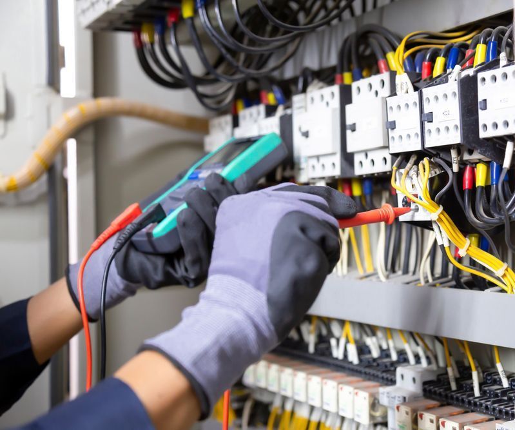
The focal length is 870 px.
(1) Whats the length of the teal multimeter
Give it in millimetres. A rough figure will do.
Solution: 195 mm.
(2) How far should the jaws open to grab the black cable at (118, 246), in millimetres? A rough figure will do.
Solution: 4 mm.
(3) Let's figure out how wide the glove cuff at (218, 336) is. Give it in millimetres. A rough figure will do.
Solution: 84 mm.
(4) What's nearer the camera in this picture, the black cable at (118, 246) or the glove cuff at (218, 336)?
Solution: The glove cuff.
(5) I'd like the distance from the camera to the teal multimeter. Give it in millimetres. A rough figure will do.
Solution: 956 mm.
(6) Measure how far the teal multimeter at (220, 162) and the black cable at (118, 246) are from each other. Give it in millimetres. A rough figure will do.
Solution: 182 mm.
